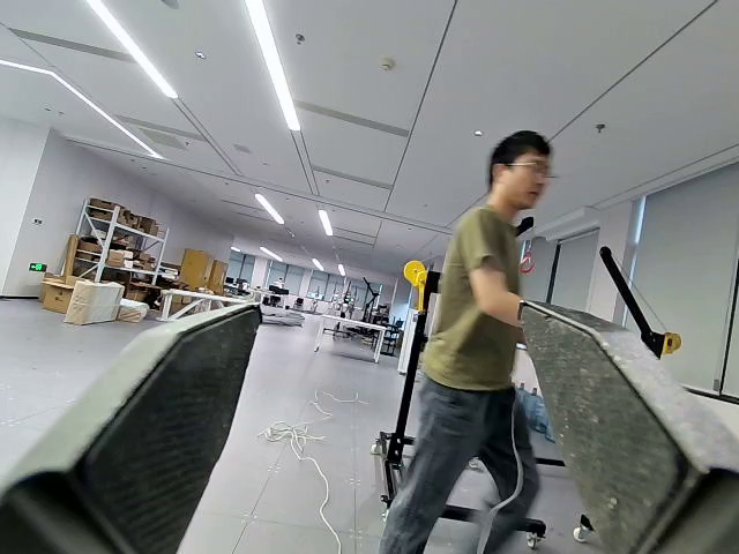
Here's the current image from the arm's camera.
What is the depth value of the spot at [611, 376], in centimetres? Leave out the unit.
6.4

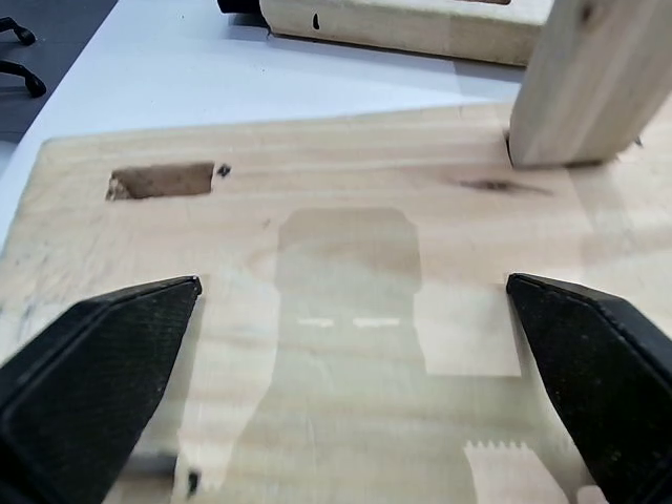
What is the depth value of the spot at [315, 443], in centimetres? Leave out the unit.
8.1

